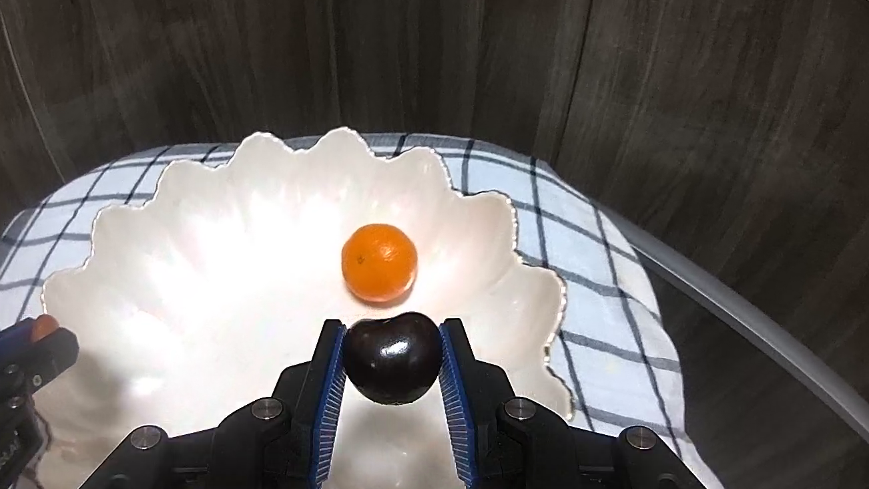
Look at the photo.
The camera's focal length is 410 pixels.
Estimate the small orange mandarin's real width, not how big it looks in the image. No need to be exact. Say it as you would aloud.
four centimetres
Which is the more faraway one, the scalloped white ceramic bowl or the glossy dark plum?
the scalloped white ceramic bowl
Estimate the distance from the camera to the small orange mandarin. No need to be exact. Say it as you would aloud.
twenty-three centimetres
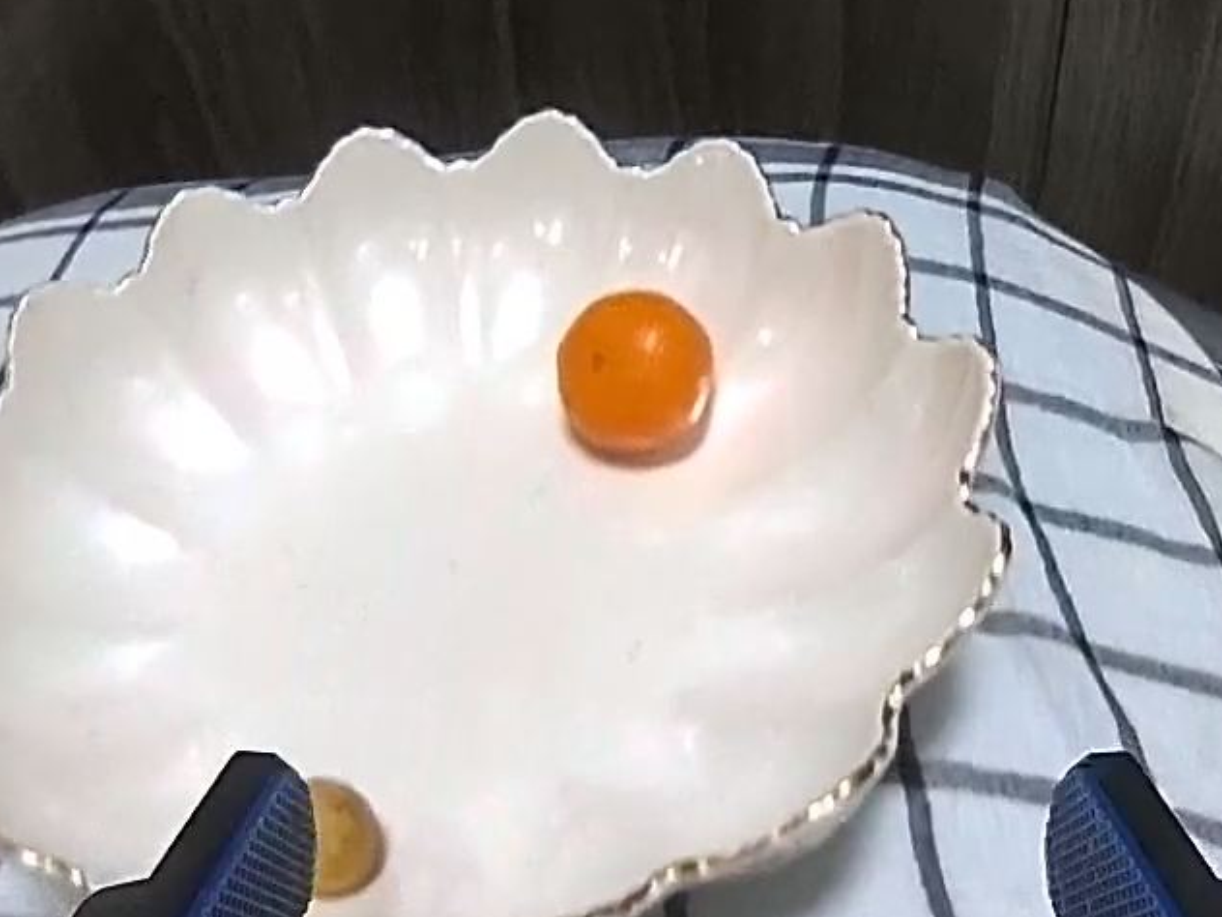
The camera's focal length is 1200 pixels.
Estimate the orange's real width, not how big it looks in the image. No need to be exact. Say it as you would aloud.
five centimetres
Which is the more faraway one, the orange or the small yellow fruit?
the orange
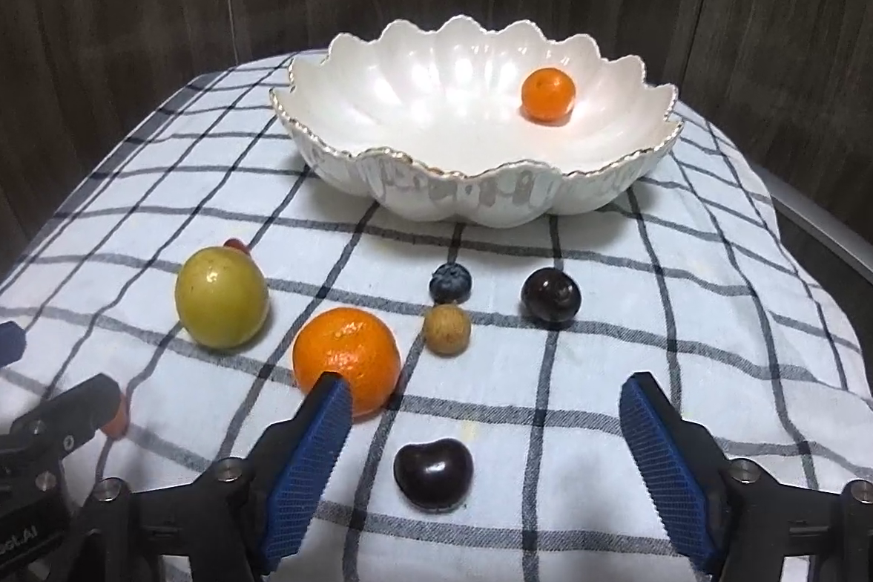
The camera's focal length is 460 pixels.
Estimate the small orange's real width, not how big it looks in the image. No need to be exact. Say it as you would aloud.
five centimetres
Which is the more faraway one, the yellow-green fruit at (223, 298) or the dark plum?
the dark plum
